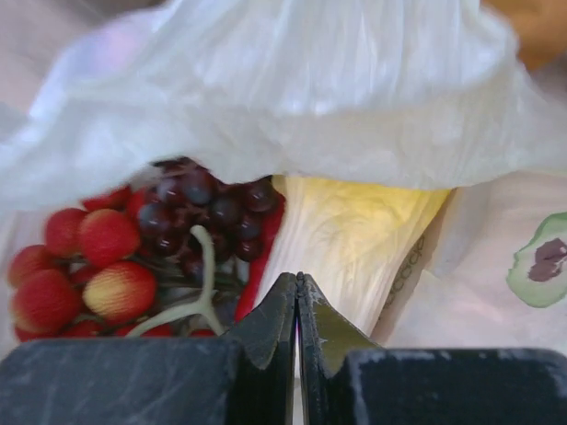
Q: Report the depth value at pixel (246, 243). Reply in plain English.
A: The depth is 246 mm.
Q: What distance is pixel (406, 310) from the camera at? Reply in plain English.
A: The depth is 205 mm.
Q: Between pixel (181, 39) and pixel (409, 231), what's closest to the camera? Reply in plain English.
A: That's pixel (181, 39).
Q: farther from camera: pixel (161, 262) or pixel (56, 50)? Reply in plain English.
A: Pixel (56, 50), I'd say.
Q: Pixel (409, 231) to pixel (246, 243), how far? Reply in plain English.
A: Just about 97 mm.
